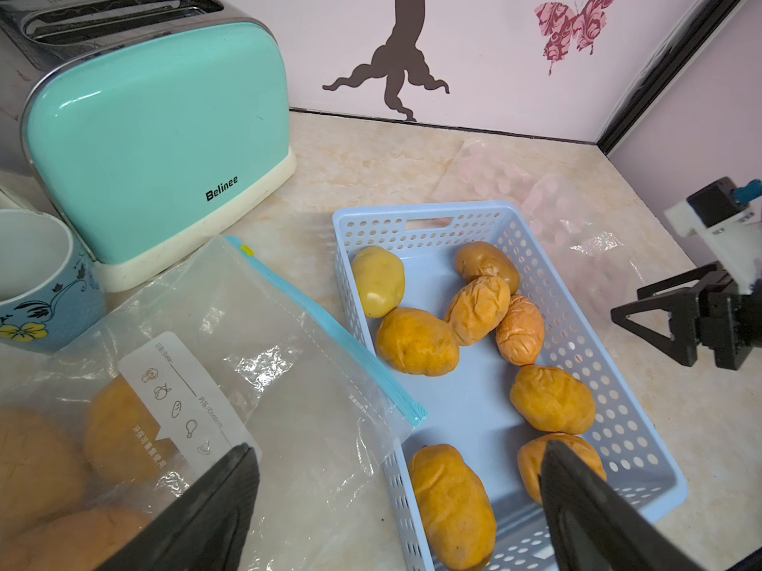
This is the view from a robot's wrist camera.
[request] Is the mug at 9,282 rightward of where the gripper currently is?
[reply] No.
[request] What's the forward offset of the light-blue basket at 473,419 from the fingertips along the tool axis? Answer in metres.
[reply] Estimated 0.19 metres.
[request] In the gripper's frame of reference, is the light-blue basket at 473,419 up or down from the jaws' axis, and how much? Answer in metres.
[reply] Shift 0.20 metres down.
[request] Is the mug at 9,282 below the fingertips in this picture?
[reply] No.
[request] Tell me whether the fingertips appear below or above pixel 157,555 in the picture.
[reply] In the picture, the fingertips are above pixel 157,555.
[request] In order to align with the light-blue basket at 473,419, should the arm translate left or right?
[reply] I'd say right.
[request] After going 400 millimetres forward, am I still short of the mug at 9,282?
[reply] No.
